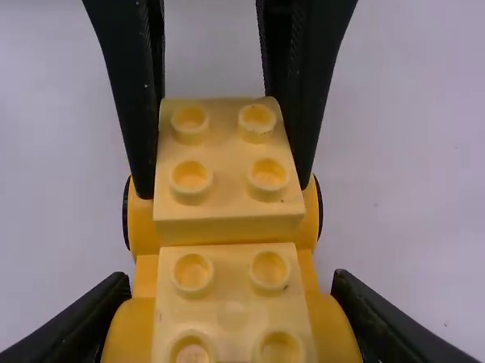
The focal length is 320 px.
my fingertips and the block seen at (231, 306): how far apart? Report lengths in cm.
3.0cm

